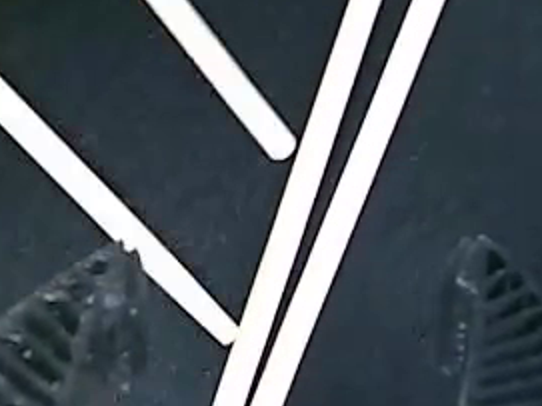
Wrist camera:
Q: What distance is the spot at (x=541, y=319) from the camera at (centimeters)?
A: approx. 11.3 centimeters
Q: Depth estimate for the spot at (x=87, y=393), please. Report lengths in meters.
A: approx. 0.110 meters
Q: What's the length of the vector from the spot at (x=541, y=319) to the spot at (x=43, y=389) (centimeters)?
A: approx. 6.0 centimeters
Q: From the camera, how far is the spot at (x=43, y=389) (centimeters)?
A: approx. 10.3 centimeters
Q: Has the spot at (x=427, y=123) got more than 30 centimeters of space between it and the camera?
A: no
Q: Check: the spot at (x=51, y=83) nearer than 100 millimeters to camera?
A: no
